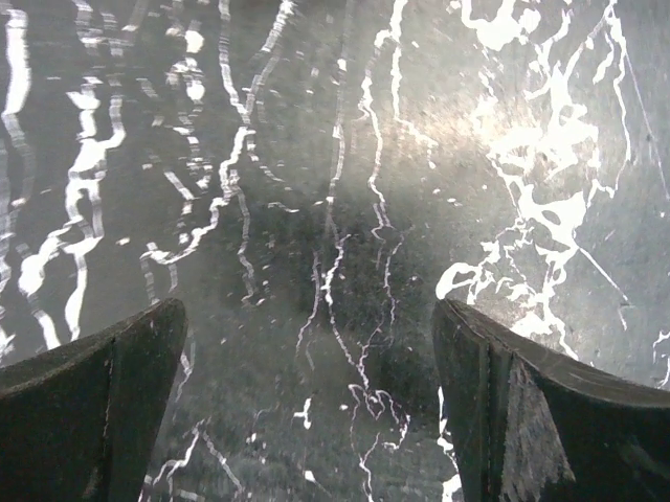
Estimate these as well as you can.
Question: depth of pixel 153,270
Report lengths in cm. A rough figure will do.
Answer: That's 23 cm.

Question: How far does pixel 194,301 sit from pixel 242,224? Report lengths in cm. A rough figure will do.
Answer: I get 5 cm.

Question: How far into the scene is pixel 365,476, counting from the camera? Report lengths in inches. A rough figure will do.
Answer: I'd say 9 in.

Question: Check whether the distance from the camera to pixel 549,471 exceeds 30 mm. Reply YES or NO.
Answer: YES

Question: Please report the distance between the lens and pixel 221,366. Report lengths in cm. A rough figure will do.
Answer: Depth: 23 cm.

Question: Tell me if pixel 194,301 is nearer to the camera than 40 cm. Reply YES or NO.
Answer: YES

